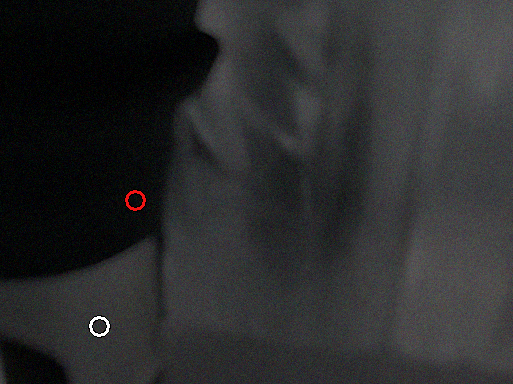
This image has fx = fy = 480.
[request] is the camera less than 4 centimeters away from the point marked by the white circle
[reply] no
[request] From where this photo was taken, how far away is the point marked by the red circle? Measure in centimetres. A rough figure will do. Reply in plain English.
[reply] It's 7 centimeters away.
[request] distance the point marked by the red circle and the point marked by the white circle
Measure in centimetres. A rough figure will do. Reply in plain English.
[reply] Around 2 centimeters, point to point.
